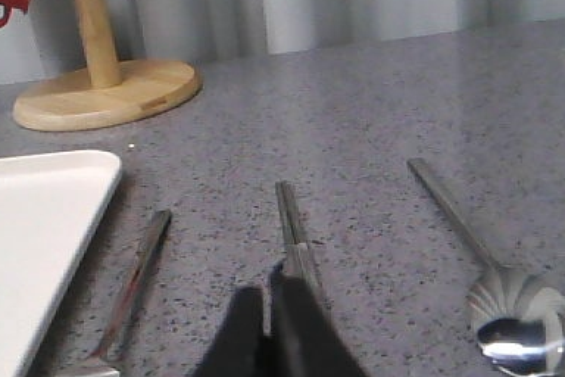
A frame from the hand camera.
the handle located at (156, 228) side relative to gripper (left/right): Left
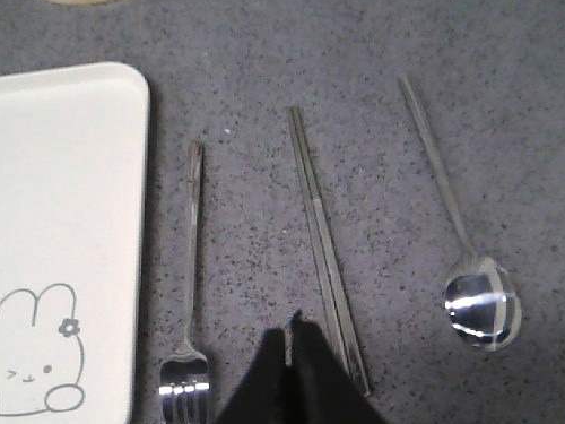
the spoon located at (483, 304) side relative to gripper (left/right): Right
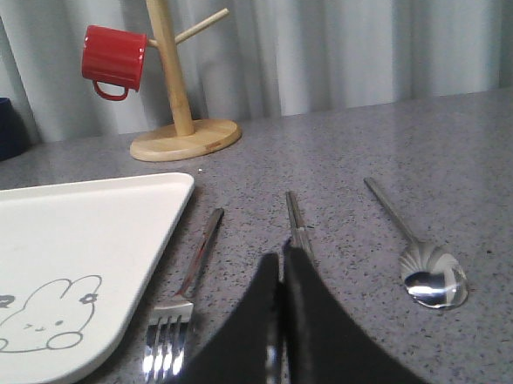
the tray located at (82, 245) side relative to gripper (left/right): Left
